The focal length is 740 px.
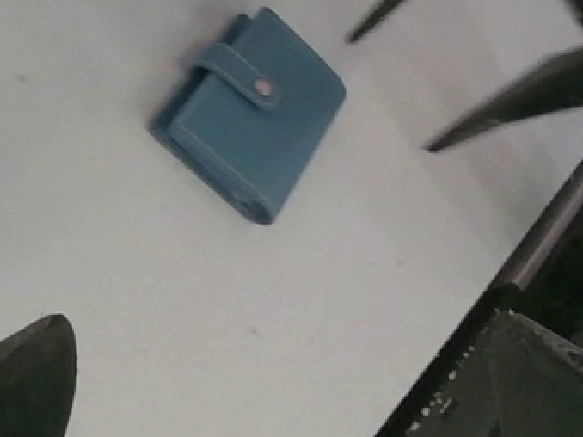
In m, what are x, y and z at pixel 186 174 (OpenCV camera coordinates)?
(-0.053, -0.022, 0.373)

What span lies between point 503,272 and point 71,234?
0.31 meters

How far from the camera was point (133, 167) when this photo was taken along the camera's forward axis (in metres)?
0.35

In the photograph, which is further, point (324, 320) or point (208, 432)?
point (324, 320)

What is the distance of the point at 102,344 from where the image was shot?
318 mm

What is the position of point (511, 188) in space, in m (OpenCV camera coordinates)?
(0.161, -0.022, 0.541)

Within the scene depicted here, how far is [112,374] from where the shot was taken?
0.32m

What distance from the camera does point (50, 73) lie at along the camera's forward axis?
0.34 m

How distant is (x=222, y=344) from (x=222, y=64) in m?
0.14

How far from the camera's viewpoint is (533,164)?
57.0 centimetres

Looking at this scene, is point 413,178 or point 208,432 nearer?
point 208,432

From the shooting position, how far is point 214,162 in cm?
36.6

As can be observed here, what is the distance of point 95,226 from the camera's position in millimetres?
333

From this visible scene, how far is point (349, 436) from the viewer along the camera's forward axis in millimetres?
383

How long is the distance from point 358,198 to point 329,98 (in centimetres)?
6.2

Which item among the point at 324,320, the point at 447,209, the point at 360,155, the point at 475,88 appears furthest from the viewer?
the point at 475,88

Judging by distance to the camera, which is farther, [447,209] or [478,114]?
[447,209]

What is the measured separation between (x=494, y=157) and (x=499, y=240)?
6.5 centimetres

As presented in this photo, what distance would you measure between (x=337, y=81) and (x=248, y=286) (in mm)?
137

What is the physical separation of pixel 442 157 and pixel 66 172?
0.27 m

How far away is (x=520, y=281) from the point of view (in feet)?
1.67

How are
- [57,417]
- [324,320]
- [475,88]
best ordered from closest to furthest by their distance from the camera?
[57,417], [324,320], [475,88]

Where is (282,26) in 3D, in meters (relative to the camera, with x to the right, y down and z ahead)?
(-0.005, -0.108, 0.419)
